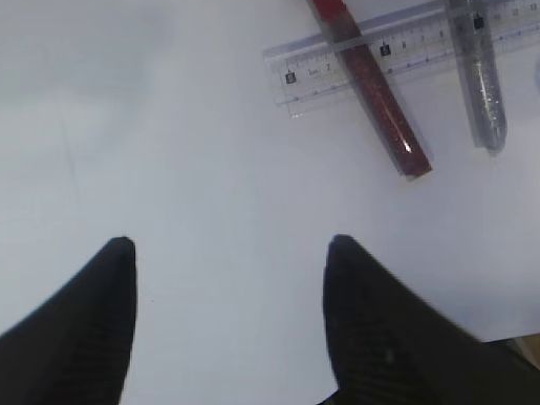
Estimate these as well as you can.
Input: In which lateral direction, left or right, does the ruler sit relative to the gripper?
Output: I'd say right.
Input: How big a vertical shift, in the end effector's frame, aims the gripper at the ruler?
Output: Around 2.0 cm up, I think.
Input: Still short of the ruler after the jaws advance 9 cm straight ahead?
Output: Yes.
